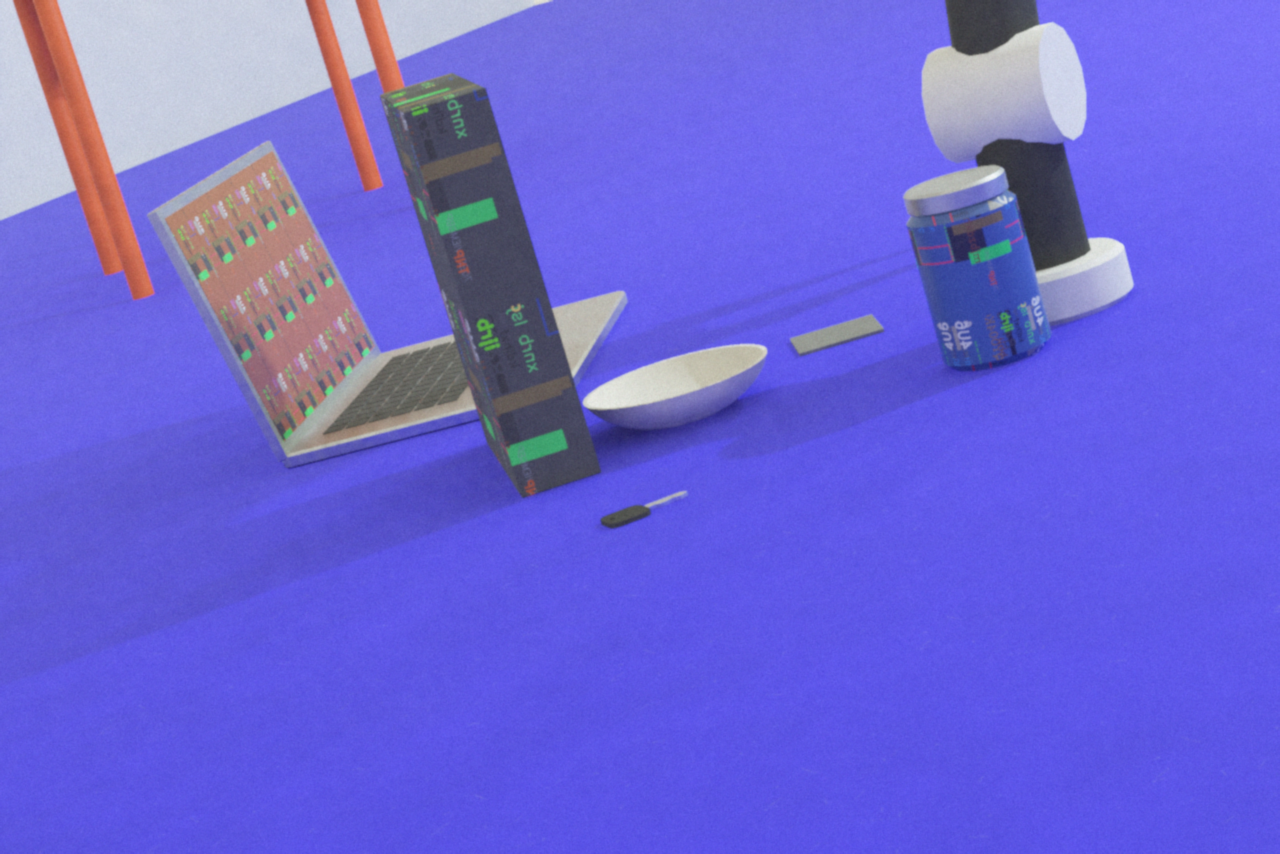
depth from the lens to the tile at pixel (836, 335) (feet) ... 7
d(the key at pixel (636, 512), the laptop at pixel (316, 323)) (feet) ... 2
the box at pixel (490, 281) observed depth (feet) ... 6
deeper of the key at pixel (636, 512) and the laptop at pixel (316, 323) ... laptop
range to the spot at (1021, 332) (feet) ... 6
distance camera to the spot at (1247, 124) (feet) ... 8
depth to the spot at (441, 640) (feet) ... 5
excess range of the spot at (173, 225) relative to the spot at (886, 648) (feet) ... 3
